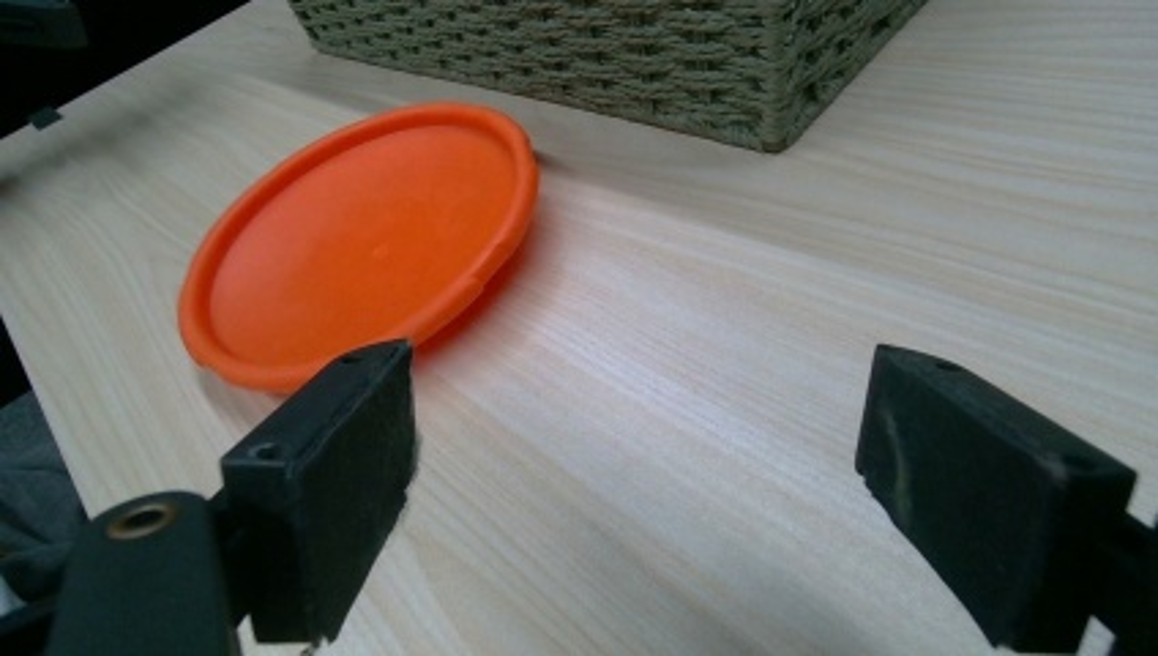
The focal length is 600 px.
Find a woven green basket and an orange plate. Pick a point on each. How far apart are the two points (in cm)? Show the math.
Woven green basket: pixel (725, 69), depth ≈ 21.5 cm
Orange plate: pixel (356, 250), depth ≈ 24.9 cm
Gap across the image ≈ 15.9 cm
Depth gap = 24.9 - 21.5 = 3.4 cm
Total distance = √(gap across the image² + depth gap²) = √(15.9² + 3.4²) = 16.3 cm
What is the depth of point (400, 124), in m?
0.273
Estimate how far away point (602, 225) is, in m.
0.225
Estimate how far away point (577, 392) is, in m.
0.178
